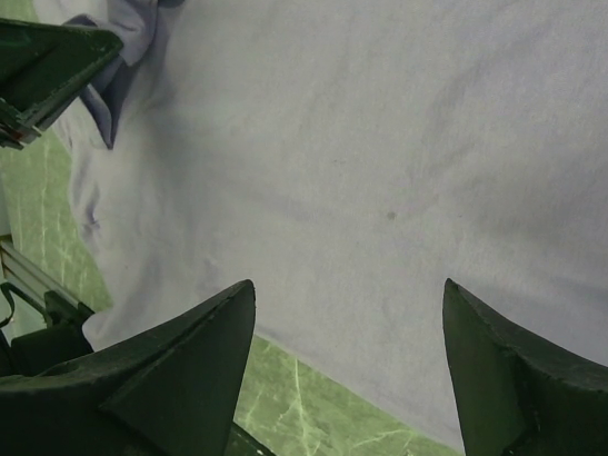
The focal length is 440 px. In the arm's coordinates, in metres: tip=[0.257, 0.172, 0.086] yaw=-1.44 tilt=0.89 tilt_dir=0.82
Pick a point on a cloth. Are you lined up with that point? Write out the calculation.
Cloth: at (347, 142)
Spot straight below the gripper: (449, 248)
Error right in the picture: about -0.060 m
Error up in the picture: about 0.047 m
Picture right, in the arm's axes = (cos(yaw), sin(yaw)) = (cos(-1.44), sin(-1.44)) = (0.130, -0.991)
Picture up, in the arm's axes = (-sin(yaw), cos(yaw)) = (0.991, 0.130)
Move = error right * picture right + error up * picture up = -0.060 * (0.130, -0.991) + 0.047 * (0.991, 0.130) = (0.039, 0.066) m
Goal = tip + move = (0.257, 0.172) + (0.039, 0.066) = (0.296, 0.238) m
Length of the move = sqrt(0.039^2 + 0.066^2) = 0.077 m
Lined up (within 0.02 m)? 0.077 >= 0.02, so no
